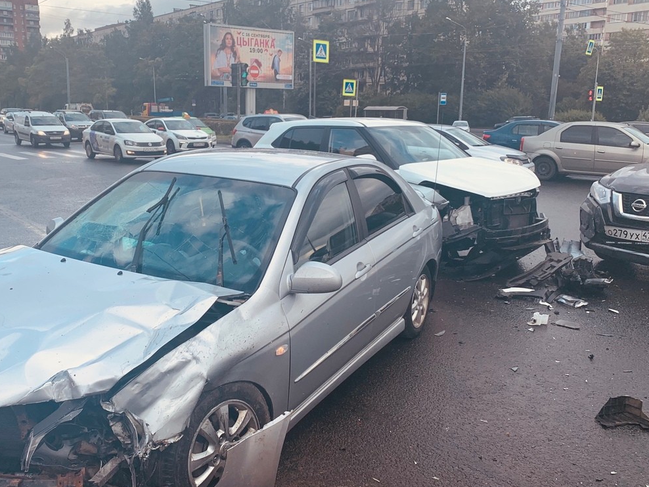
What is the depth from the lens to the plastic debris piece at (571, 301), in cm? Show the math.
Opposite edges: (557, 296), (586, 305)
Actual size parallel to the image plane ≈ 31.8 cm
Size in the image = sqrt((586 - 557)^2 + (305 - 296)^2) = 30 px
Focal length ≈ 650 px
Distance = focal length * actual size / size in the image = 650 * 31.8 / 30 = 689.0 cm
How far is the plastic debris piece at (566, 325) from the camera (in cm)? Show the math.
Opposite edges: (554, 322), (580, 327)
Actual size parallel to the image plane ≈ 24.4 cm
Size in the image = sqrt((580 - 554)^2 + (327 - 322)^2) = 26 px
Distance = focal length * actual size / size in the image = 650 * 24.4 / 26 = 610.0 cm
